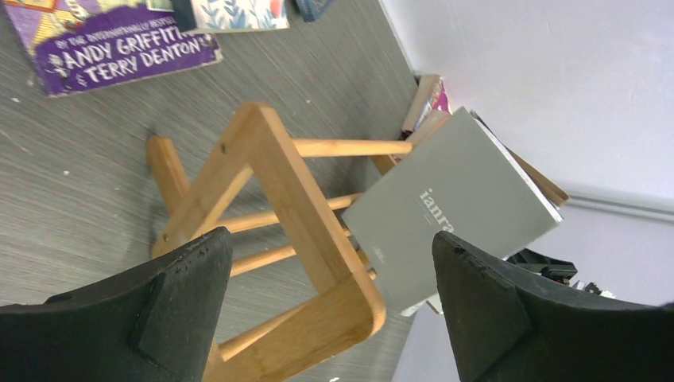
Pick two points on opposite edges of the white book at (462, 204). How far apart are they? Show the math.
True size: about 21.6 cm
Opposite edges: (377, 276), (515, 160)
Apparent size = sqrt((515 - 377)^2 + (276 - 160)^2) = 180 px
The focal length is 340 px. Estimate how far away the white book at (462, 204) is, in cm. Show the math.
Depth = focal length * true size / apparent size = 340 * 21.6 / 180 = 40.8 cm
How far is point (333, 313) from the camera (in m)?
0.169
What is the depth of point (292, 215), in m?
0.184
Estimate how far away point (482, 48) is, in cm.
55.4
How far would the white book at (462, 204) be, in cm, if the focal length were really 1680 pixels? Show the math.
Depth = focal length * true size / apparent size = 1680 * 21.6 / 180 = 201.6 cm
